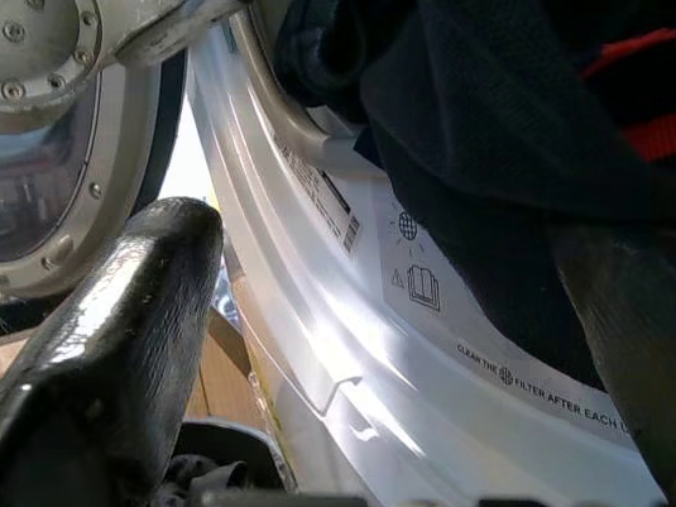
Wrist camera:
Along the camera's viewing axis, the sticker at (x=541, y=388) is 14.5 cm out.
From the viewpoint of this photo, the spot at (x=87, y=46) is 16.9 cm away.
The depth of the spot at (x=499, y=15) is 7.0 cm.
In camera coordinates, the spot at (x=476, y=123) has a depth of 8.0 cm.
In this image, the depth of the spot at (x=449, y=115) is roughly 8.3 cm.
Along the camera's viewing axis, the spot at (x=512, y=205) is 9.1 cm out.
